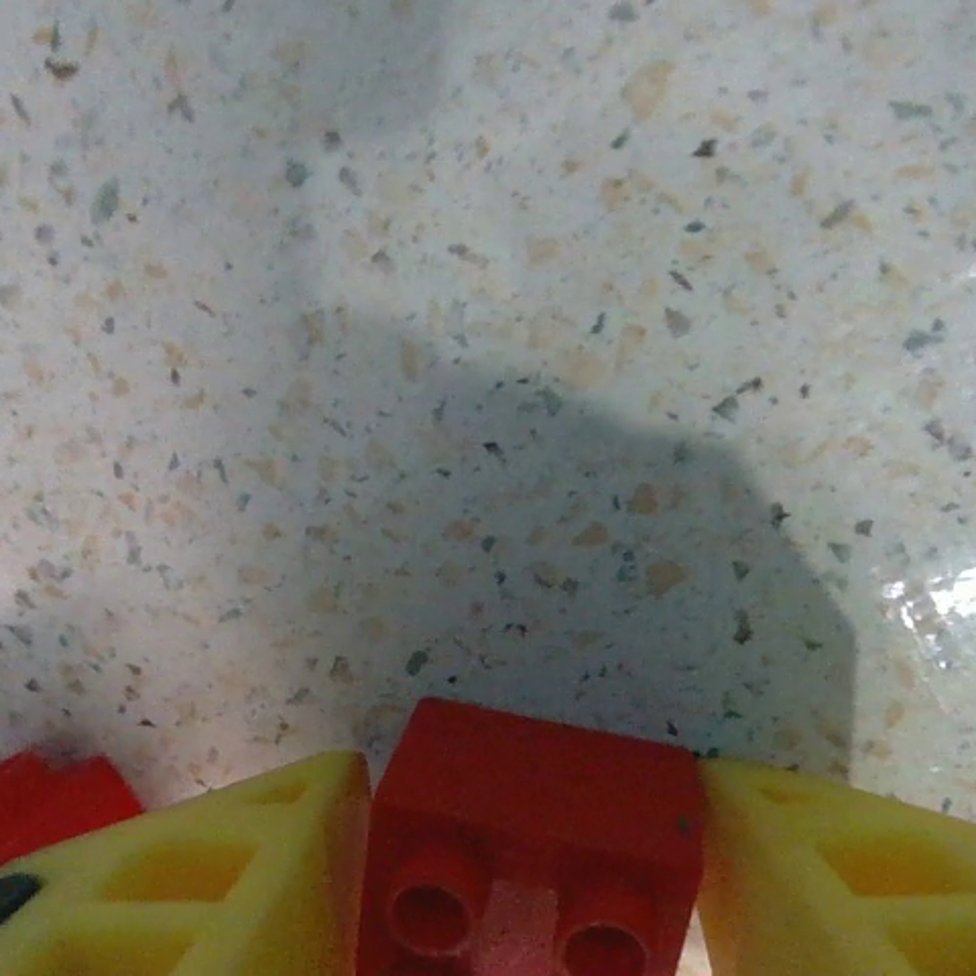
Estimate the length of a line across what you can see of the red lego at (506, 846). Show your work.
Actual size ≈ 3.1 cm
Edges: (370, 835), (700, 862)
Apparent size = √((700 - 370)² + (862 - 835)²) = 331 px
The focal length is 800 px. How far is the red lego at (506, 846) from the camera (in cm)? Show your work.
Depth = focal length × actual size / apparent size = 800 × 3.1 / 331 = 7.5 cm
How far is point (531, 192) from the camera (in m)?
0.075
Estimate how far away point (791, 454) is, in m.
0.078
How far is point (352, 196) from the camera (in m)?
0.077
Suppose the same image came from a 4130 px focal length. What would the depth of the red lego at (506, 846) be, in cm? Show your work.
Depth = focal length × actual size / apparent size = 4130 × 3.1 / 331 = 38.7 cm
